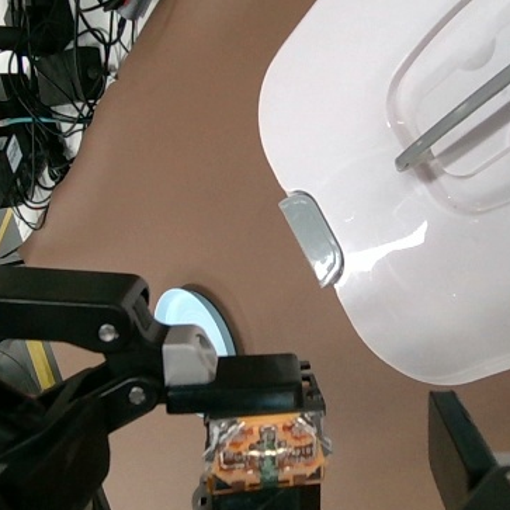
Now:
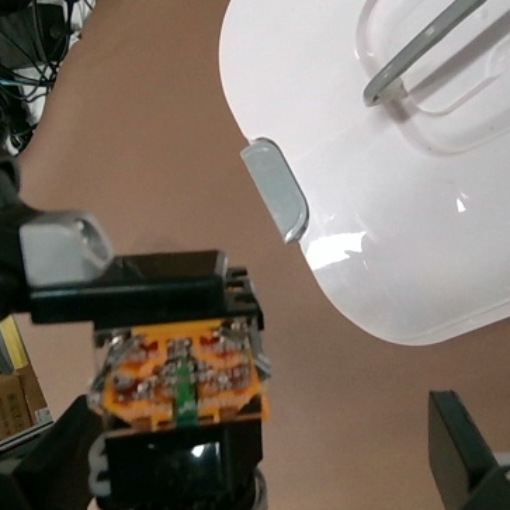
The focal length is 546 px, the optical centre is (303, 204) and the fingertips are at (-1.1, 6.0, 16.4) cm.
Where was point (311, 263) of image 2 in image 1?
[345, 307]
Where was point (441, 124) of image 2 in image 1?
[466, 185]
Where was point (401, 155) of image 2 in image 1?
[429, 212]
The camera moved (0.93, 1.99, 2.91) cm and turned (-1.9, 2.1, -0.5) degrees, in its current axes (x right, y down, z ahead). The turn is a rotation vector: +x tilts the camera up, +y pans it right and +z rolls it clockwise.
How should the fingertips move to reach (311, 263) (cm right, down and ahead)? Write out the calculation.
Match in image 1: (345, 307)
Lens distortion: small
With the camera's turn undone = (345, 307) rotated by (1.9, -2.1, 0.5) degrees = (324, 288)
Parallax in y = 288 - 263 = 25 px
Pixels from centre = 288 - 204 = 84 px
Depth = (focal length * move down - pixels from centre * move ahead) / parallax = (546 * 1.99 - 84 * 2.91) / 25 = (1086.54 - 244.44) / 25 = 842.1 / 25 = 33.7 cm
Right of the camera = (x - centre x) * depth / focal length = (311 - 303) * 33.7 / 546 = 0.5 cm
Down from the camera = (y - centre y) * depth / focal length = (263 - 204) * 33.7 / 546 = 3.6 cm
Offset = (right, down, depth) - fingertips = (0.5, 3.6, 33.7) - (-1.1, 6.0, 16.4) = (1.6, -2.4, 17.3) cm
Between the fingers? no
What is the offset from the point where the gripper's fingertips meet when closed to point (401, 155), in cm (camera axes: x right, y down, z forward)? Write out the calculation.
Match in image 1: (429, 212)
Lens distortion: small
With the camera's turn undone = (429, 212) rotated by (1.9, -2.1, 0.5) degrees = (408, 195)
Parallax in y = 195 - 155 = 40 px
Pixels from centre = 195 - 204 = -9 px
Depth = (focal length * move down - pixels from centre * move ahead) / parallax = (546 * 1.99 - (-9) * 2.91) / 40 = (1086.54 - (-26.19)) / 40 = 1112.73 / 40 = 27.8 cm
Right of the camera = (x - centre x) * depth / focal length = (401 - 303) * 27.8 / 546 = 5.0 cm
Down from the camera = (y - centre y) * depth / focal length = (155 - 204) * 27.8 / 546 = -2.5 cm
Offset = (right, down, depth) - fingertips = (5.0, -2.5, 27.8) - (-1.1, 6.0, 16.4) = (6.1, -8.5, 11.4) cm
Between the fingers? no
